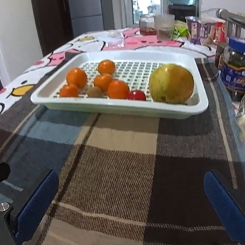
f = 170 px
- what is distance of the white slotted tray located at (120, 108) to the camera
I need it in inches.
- I'd say 9.9in.
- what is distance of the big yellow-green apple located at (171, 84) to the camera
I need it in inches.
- I'd say 9.3in.
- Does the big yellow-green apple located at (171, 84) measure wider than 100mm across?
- no
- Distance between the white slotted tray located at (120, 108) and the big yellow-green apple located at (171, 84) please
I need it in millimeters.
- Just about 81mm.
